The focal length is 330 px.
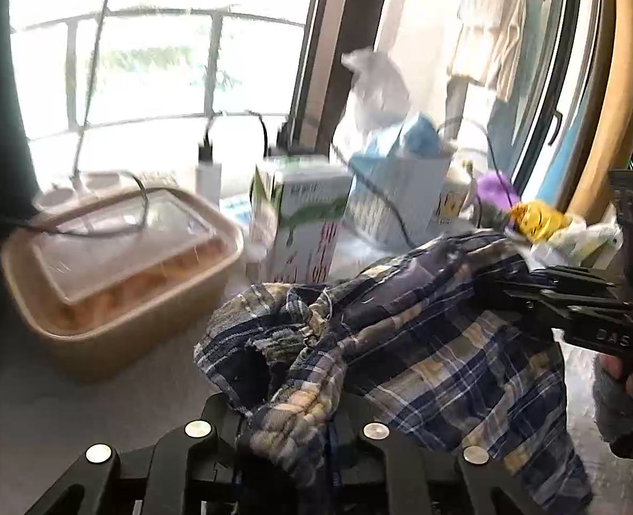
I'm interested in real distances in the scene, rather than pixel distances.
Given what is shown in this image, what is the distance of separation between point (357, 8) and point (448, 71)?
1.64m

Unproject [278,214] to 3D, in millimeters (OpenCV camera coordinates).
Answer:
(-26, -29, 223)

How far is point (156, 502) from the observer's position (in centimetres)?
4.4

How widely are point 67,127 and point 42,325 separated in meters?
1.70

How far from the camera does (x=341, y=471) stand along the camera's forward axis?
64 millimetres

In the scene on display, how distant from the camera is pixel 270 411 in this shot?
7.5cm

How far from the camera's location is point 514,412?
151mm

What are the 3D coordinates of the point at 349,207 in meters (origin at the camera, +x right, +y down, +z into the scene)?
(0.039, -0.058, 0.379)

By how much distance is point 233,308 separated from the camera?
0.12 m

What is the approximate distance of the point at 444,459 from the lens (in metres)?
0.07

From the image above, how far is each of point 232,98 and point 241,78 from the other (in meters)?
0.13

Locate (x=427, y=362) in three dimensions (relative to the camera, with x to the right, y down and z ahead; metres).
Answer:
(0.054, 0.049, 0.145)

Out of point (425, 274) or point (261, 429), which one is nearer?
point (261, 429)

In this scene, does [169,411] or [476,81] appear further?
[476,81]

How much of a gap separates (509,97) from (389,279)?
1.71 metres

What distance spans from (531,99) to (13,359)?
49.21 inches

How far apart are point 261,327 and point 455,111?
80.61 inches

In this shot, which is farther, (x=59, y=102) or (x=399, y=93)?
(x=59, y=102)

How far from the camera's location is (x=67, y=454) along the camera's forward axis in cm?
11.9

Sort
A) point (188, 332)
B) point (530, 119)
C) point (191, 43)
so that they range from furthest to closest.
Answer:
1. point (191, 43)
2. point (530, 119)
3. point (188, 332)

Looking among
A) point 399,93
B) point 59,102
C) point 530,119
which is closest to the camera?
point 399,93

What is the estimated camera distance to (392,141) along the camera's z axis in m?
0.31

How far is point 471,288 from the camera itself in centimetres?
18.1
